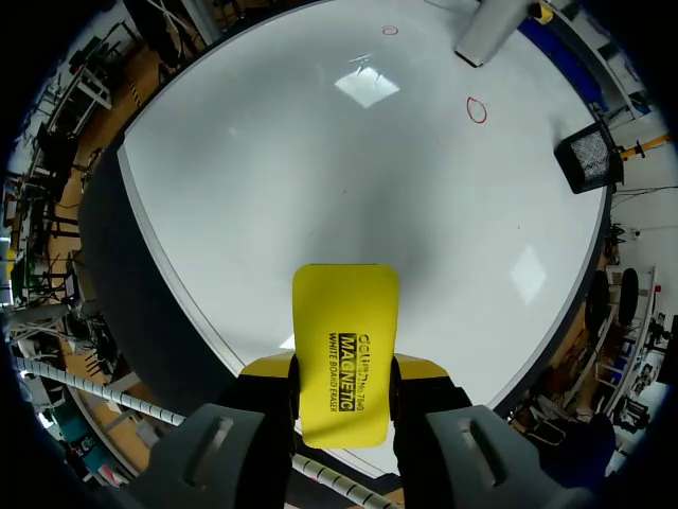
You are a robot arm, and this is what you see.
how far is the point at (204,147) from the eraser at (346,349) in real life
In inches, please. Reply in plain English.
As the crow flies, the eraser at (346,349) to the point at (204,147) is 8.4 inches.
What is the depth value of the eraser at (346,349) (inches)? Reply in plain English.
In camera coordinates, the eraser at (346,349) has a depth of 3.8 inches.
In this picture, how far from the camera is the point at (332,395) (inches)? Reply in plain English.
The z-distance from the camera to the point at (332,395) is 3.8 inches.
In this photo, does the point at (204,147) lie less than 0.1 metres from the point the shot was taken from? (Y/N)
N
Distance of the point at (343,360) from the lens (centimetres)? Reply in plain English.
The point at (343,360) is at a depth of 9.7 centimetres.
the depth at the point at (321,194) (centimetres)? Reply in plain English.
The point at (321,194) has a depth from the camera of 16.8 centimetres.
